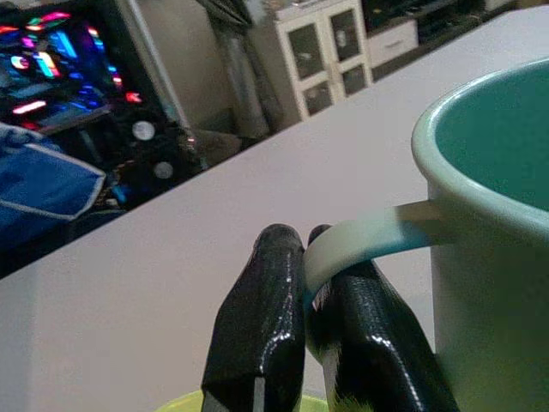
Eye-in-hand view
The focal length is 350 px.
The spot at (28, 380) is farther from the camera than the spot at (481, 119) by 20.1 cm.
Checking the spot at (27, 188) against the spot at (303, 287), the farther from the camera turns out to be the spot at (27, 188).
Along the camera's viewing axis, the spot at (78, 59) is 101.8 cm out.
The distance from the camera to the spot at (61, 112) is 94.9 cm.
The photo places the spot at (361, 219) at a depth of 7.6 cm.
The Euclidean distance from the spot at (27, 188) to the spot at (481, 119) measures 71.4 cm.
